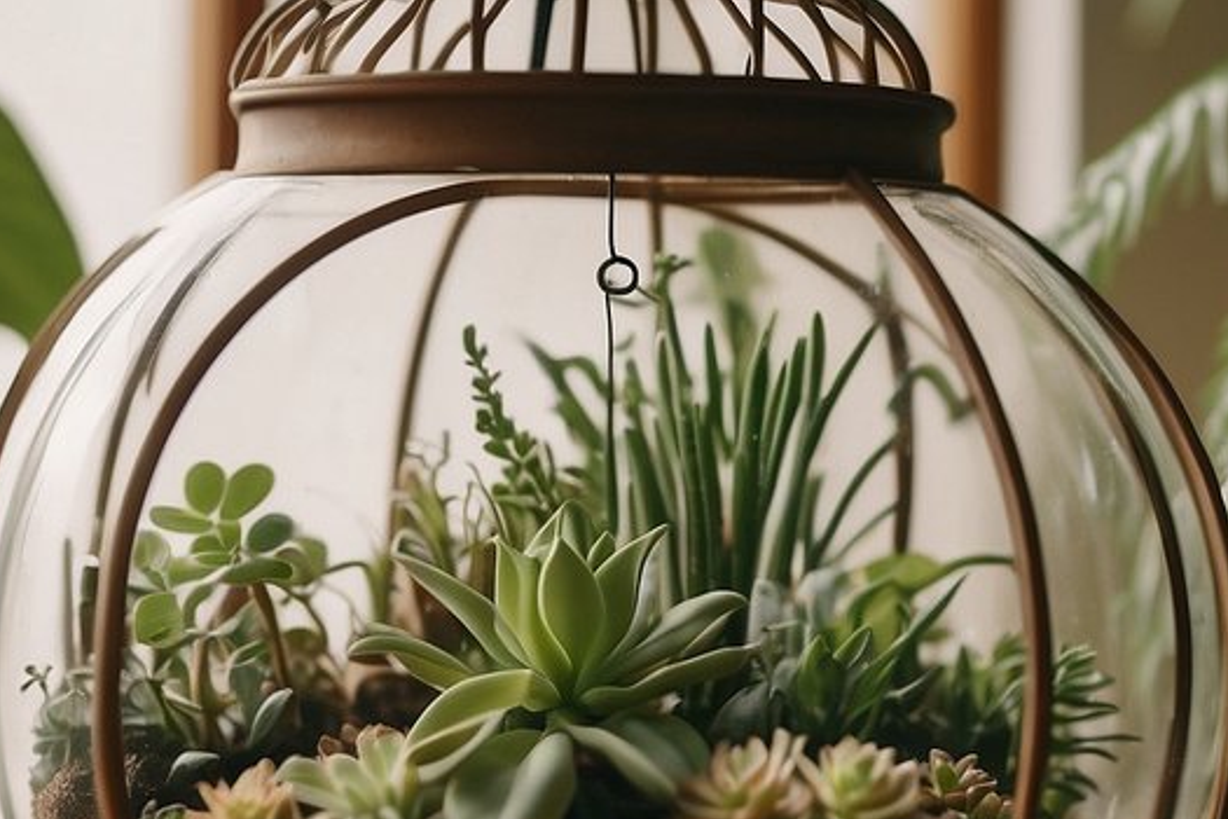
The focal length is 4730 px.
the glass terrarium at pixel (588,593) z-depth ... 104.1 cm
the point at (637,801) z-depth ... 104.8 cm
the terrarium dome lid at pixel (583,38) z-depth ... 112.2 cm
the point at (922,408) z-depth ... 114.9 cm
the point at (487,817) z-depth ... 102.6 cm
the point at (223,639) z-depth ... 109.8 cm
